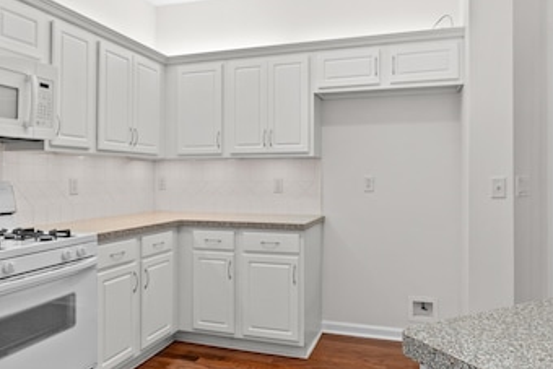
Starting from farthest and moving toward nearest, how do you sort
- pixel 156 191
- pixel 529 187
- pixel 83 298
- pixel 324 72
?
pixel 156 191 → pixel 324 72 → pixel 529 187 → pixel 83 298

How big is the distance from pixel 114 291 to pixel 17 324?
778mm

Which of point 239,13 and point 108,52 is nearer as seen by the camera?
point 108,52

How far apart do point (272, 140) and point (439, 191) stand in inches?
50.3

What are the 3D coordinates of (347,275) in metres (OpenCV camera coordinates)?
(0.54, 0.70, 3.79)

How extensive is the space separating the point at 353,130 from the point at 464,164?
89 cm

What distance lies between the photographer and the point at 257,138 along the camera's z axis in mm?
3631

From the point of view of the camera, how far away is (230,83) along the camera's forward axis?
12.1 ft

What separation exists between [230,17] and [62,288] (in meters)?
2.71

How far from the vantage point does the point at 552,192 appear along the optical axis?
292 cm

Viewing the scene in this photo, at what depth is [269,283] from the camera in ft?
10.8

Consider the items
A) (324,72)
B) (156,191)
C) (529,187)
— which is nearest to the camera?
(529,187)

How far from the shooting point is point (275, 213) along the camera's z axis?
153 inches

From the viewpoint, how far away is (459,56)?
10.4 feet

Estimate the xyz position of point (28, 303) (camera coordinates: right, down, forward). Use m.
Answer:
(-1.07, 0.51, 2.06)

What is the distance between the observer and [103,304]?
269 cm

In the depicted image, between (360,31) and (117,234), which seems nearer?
(117,234)

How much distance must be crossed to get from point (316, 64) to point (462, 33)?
0.99 metres

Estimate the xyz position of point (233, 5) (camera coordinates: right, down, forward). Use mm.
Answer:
(-372, -1524, 4059)

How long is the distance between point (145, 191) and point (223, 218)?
892 mm

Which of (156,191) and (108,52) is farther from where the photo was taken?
(156,191)

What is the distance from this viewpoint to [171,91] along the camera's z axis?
384 centimetres

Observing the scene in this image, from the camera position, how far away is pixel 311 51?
351 cm
